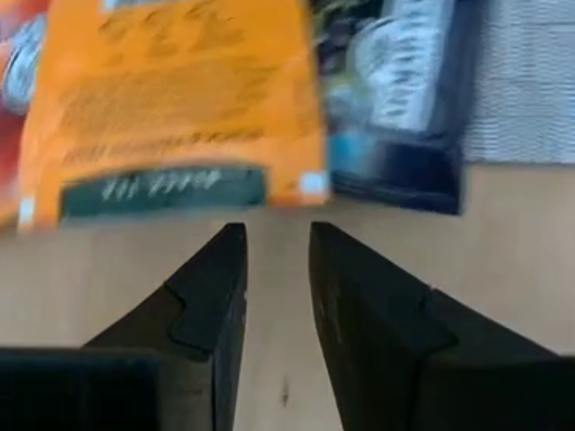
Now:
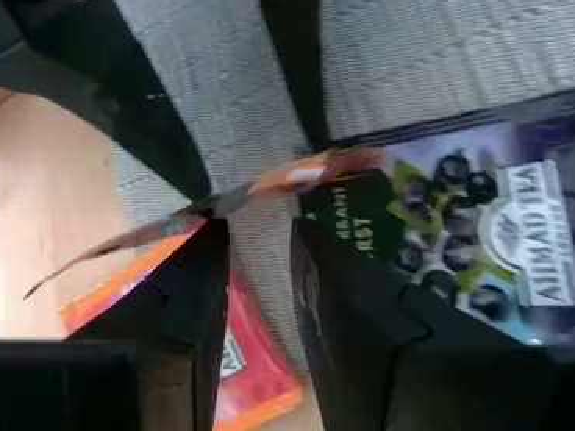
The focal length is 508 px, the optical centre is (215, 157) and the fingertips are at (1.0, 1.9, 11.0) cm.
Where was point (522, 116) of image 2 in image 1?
out of view
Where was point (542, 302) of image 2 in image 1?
[383, 121]
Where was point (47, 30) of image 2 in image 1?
out of view
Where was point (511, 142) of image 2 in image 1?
out of view
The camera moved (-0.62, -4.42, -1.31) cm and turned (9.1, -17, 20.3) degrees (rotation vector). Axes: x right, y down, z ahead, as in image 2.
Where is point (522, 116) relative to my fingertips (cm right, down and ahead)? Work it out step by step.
In image 1: out of view, so can't triangulate
Depth by eye ≈ 12.5 cm
Right of the camera = (x − centre x) × depth / focal length = (522 − 215) × 12.5 / 508 = 7.6 cm
Down from the camera = (y − centre y) × depth / focal length = (116 − 157) × 12.5 / 508 = -1.0 cm
Offset = (right, down, depth) − fingertips = (7.6, -1.0, 12.5) − (1.0, 1.9, 11.0) = (6.6, -2.9, 1.5) cm
Between the fingers? no
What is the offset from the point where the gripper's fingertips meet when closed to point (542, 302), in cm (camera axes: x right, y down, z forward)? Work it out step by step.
In image 1: (383, 121)
Lens distortion: small
With the camera's turn undone = (383, 121) rotated by (-9.1, 17, -20.3) degrees = (556, 108)
Parallax in y = 108 − 302 = -194 px
Pixels from centre = 108 − 157 = -49 px
Depth = (focal length × move down − pixels from centre × move ahead) / parallax = (508 × (-4.42) − (-49) × (-1.31)) / (-194) = (-2245.36 − 64.19) / (-194) = -2309.55 / (-194) = 11.9 cm
Right of the camera = (x − centre x) × depth / focal length = (542 − 215) × 11.9 / 508 = 7.7 cm
Down from the camera = (y − centre y) × depth / focal length = (302 − 157) × 11.9 / 508 = 3.4 cm
Offset = (right, down, depth) − fingertips = (7.7, 3.4, 11.9) − (1.0, 1.9, 11.0) = (6.7, 1.5, 0.9) cm
Between the fingers? no
